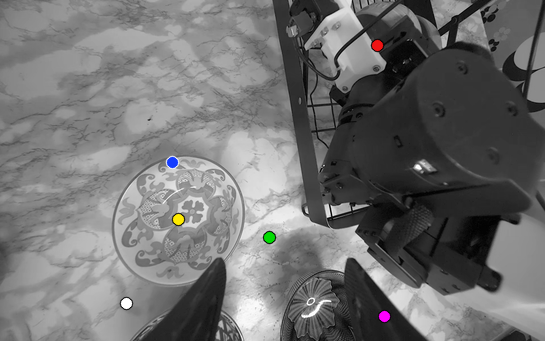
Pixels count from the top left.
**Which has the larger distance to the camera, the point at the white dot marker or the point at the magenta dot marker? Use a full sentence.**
Checking the point at the white dot marker against the point at the magenta dot marker, the farther from the camera turns out to be the point at the white dot marker.

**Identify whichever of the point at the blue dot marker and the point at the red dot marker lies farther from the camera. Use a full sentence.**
Of the point at the blue dot marker and the point at the red dot marker, the camera is farther from the point at the blue dot marker.

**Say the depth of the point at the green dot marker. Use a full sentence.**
The distance between the lens and the point at the green dot marker is 27.6 cm.

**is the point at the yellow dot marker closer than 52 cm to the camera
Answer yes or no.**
yes

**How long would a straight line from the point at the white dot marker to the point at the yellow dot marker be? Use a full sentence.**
The estimated distance from the point at the yellow dot marker to the point at the white dot marker is 10.0 cm.

